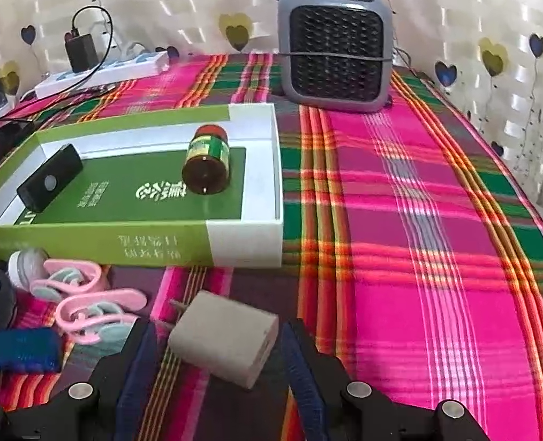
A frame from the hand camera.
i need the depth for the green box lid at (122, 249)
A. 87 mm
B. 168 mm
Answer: B.
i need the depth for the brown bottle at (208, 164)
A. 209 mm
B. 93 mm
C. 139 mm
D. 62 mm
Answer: A.
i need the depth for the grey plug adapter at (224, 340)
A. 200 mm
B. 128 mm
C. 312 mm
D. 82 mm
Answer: B.
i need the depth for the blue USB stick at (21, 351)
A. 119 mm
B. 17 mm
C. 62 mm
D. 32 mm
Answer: A.
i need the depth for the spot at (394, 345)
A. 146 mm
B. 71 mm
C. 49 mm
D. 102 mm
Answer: A.
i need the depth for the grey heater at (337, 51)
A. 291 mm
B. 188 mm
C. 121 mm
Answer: A.
